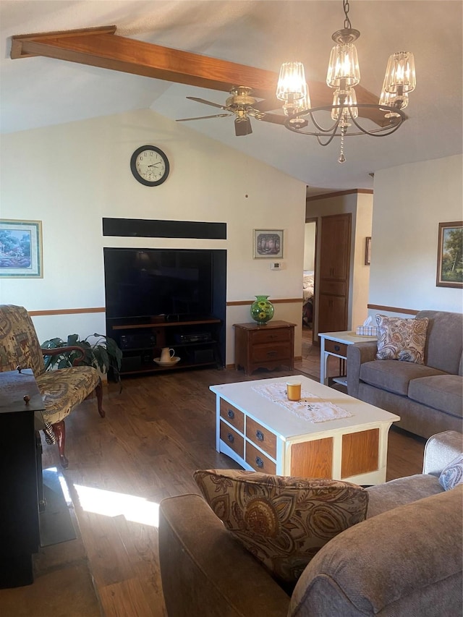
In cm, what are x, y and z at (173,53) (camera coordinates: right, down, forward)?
(-37, -166, 288)

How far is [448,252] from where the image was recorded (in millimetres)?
4223

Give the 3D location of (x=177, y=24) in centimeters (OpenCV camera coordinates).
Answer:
(-31, -166, 259)

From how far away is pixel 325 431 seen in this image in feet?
8.06

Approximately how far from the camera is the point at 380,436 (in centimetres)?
265

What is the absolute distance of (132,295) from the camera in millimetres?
5043

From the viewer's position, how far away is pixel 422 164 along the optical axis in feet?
14.6

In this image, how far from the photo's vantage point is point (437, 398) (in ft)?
10.6

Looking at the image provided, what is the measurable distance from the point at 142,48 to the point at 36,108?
1339 mm

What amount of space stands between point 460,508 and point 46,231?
4.29 metres

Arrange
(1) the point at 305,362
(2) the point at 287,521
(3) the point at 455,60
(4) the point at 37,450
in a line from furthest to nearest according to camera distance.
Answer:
1. (1) the point at 305,362
2. (3) the point at 455,60
3. (4) the point at 37,450
4. (2) the point at 287,521

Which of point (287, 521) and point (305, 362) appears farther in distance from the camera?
point (305, 362)

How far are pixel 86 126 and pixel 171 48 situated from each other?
6.44ft

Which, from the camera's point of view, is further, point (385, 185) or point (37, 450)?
point (385, 185)

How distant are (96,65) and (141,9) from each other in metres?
0.55

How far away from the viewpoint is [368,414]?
2.70m

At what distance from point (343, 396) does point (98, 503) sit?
65.9 inches

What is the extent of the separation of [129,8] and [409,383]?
10.2 feet

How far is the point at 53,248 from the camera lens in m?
4.44

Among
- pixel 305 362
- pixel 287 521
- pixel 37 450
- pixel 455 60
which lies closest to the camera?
pixel 287 521

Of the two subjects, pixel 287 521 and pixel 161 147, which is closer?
pixel 287 521

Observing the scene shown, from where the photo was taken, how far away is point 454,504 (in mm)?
1059

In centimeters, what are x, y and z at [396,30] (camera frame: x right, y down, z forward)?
(99, -166, 265)
